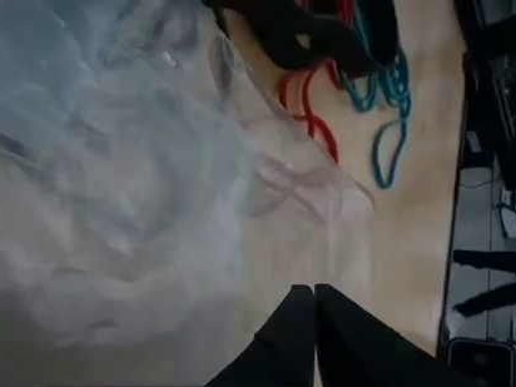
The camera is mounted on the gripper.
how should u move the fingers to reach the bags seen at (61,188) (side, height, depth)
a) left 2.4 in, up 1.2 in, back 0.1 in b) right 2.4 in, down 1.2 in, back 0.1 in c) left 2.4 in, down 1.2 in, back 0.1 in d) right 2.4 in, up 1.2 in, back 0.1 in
a)

